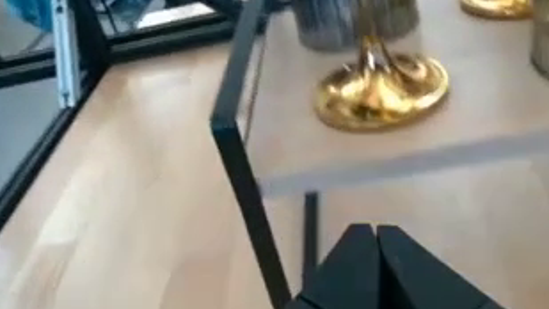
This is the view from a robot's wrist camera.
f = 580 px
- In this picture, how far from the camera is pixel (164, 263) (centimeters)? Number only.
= 45.2
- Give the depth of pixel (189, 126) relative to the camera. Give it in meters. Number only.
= 0.624
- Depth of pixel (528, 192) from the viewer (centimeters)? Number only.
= 40.7
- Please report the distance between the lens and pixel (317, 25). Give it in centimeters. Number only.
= 33.4
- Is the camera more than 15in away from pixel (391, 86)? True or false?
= False
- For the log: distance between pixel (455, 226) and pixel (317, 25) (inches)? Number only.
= 6.9
